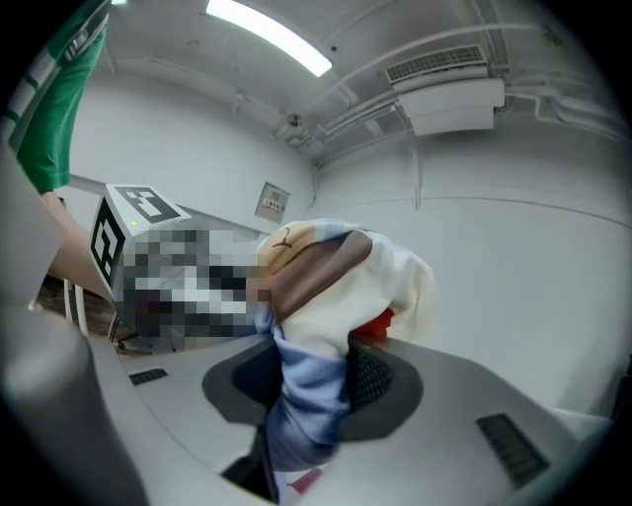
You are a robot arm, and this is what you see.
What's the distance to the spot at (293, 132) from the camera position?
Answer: Around 1.89 m.
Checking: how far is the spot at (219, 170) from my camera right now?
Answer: The camera is 1.62 m from the spot at (219, 170).
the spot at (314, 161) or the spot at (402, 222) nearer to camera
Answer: The spot at (402, 222) is the nearer one.
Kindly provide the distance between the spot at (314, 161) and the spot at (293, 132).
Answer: It comes to 0.68 m.
